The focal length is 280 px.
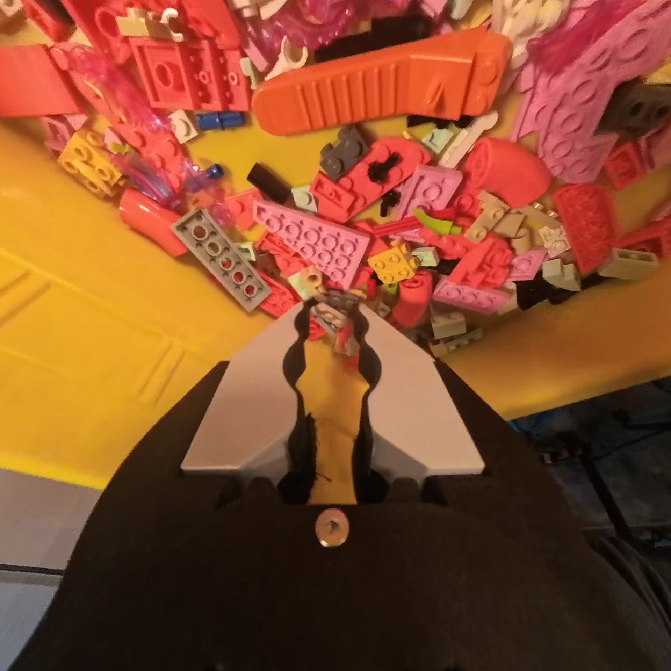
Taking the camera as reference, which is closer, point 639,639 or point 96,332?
point 96,332

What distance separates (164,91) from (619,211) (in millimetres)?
175

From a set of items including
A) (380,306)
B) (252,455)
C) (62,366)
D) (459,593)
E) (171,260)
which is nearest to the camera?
(459,593)

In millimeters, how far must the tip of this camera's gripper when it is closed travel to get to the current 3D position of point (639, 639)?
249

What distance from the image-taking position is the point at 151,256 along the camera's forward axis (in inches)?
4.79

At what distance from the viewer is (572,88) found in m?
0.082

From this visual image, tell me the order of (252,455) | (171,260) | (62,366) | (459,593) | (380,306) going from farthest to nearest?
(380,306) > (171,260) > (62,366) > (252,455) > (459,593)

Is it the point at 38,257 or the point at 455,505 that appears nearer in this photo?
the point at 455,505

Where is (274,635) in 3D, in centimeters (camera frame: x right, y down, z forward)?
(-0.8, 4.2, 3.9)

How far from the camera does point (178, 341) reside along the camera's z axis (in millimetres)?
116

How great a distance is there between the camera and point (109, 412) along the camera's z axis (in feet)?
0.299

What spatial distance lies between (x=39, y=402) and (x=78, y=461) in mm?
20

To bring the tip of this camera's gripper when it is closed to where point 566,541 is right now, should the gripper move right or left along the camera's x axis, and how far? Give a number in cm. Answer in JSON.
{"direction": "right", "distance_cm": 4.2}

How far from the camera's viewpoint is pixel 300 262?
5.30 inches

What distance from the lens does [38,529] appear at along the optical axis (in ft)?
5.322

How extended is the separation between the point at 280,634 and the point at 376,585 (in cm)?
1.5

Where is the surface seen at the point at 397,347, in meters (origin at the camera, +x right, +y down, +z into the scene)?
(0.023, 0.004, 0.103)

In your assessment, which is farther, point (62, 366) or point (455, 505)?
point (62, 366)

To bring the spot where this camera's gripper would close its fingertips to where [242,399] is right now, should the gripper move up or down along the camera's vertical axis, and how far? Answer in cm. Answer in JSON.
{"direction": "down", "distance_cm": 3.3}

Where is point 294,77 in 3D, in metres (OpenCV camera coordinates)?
(-0.012, -0.073, 0.079)

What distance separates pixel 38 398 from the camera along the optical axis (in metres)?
0.081

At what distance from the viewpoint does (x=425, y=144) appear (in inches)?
3.89

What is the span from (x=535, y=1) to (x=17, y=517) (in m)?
2.641

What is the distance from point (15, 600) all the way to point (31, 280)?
255.8 centimetres

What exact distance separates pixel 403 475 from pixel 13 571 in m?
2.603

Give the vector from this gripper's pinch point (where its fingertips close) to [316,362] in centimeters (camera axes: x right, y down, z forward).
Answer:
(-1.2, 3.2, 1.8)

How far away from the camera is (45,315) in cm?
8.9
